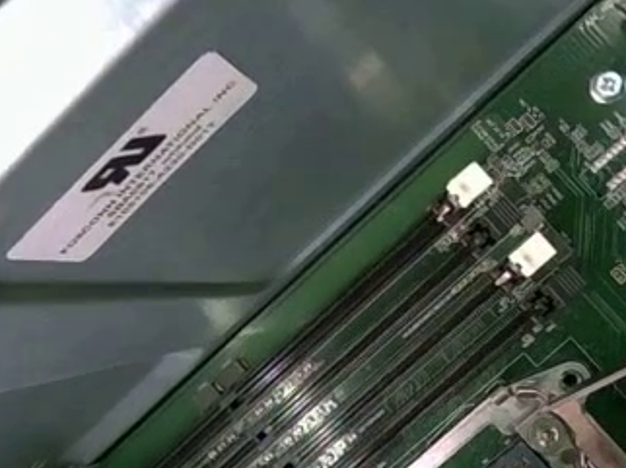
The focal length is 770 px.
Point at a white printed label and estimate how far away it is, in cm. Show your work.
Pixel: (212, 90)
Edge pixels: (40, 262), (234, 68)
Size in the image = √((234 - 40)² + (262 - 68)²) = 274 px
Real size ≈ 3.0 cm
Depth = focal length × real size / size in the image = 770 × 3.0 / 274 = 8.4 cm
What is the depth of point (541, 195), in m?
0.183
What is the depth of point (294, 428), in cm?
19.3
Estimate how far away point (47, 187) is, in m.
0.071
